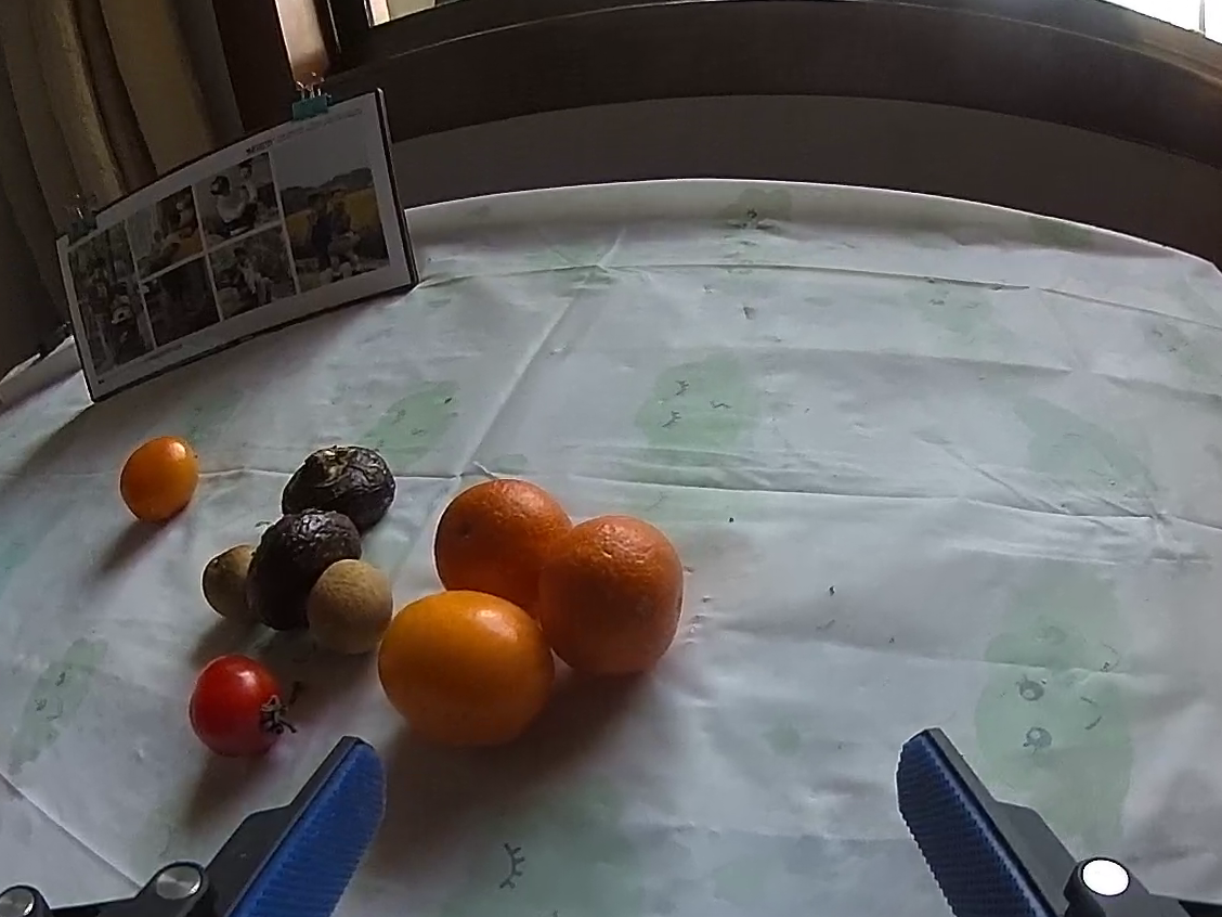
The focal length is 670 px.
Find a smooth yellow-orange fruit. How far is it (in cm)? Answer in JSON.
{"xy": [463, 661], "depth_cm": 14.1}
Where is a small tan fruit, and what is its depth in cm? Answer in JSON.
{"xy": [349, 607], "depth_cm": 17.3}
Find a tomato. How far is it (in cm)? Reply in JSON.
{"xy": [234, 706], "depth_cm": 15.0}
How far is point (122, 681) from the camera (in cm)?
18.6
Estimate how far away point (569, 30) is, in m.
0.564
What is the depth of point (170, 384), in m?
0.369
